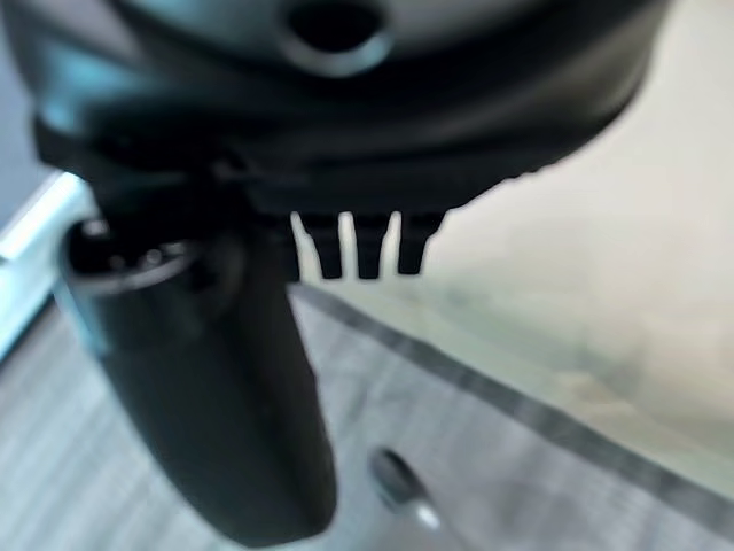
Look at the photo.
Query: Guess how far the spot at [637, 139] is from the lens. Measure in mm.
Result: about 215mm
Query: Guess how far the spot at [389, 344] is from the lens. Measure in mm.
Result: about 669mm
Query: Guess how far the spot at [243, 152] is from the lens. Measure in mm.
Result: about 52mm
